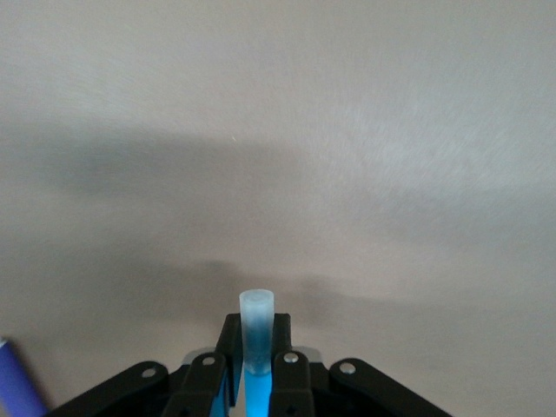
Q1. How far does the blue marker @ (256, 326) lie from the point of view of this shot? Measure in millimeters. Leave out the unit.
A1. 141

Q2. How far does point (419, 242) lie from the point of view of this shot? Measure in millimeters. Leave out the unit.
A2. 196

Q3. How far does point (431, 317) lie from the point of view of this shot? Measure in millimeters. Leave out the unit.
A3. 203

Q4. How far does point (114, 15) lie from the point of view of this shot? Measure in millimeters. Leave out the unit.
A4. 176

Q5. How far does point (338, 51) lie from the point of view of this shot? Measure in millimeters. Leave out the unit.
A5. 179

Q6. How far does point (129, 36) lie from the point of view of this shot? Measure in millimeters. Leave out the unit.
A6. 178

Q7. What's the camera depth reading for point (542, 82)? Measure in millimeters. Leave out the unit.
A7. 181

